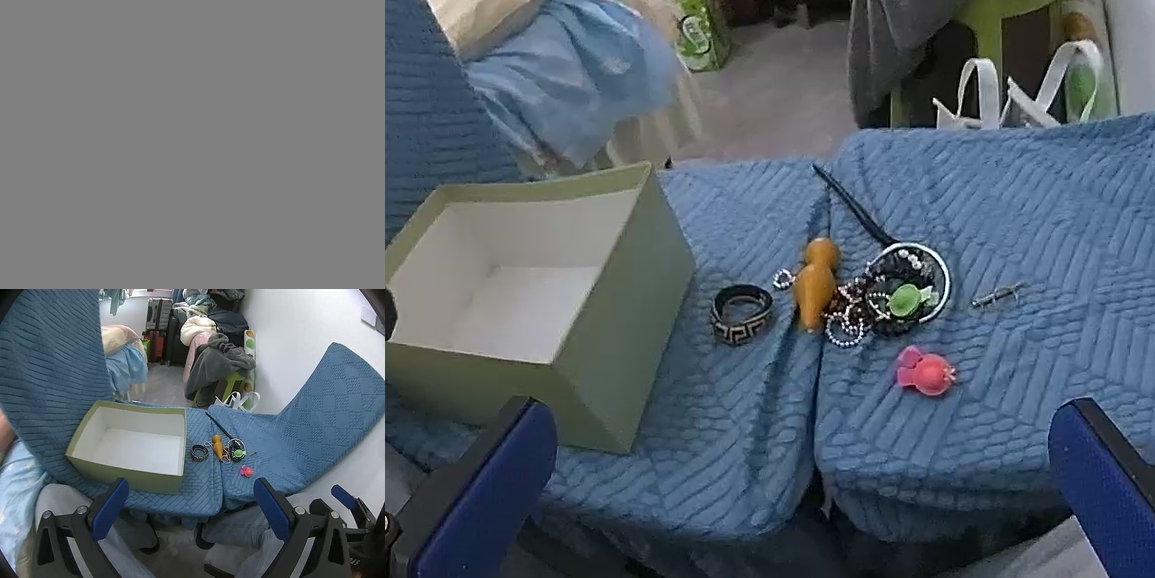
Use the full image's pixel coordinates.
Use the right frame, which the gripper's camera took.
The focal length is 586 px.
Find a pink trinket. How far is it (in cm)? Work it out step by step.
Location: (925, 371)
Edge pixels: (897, 364), (954, 383)
Span in the image = sqrt((954 - 897)^2 + (383 - 364)^2) = 60 px
True span ≈ 3.9 cm
Distance from the camera = focal length * true span / span in the image = 586 * 3.9 / 60 = 38.1 cm
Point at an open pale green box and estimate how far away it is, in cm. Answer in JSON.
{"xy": [613, 349], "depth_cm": 35.0}
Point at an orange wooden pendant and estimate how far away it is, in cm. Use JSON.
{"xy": [815, 290], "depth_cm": 41.0}
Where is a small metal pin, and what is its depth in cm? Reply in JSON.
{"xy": [998, 296], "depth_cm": 41.2}
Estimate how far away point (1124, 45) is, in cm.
84.7
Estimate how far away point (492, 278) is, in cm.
52.5
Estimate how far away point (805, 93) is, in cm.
150.2
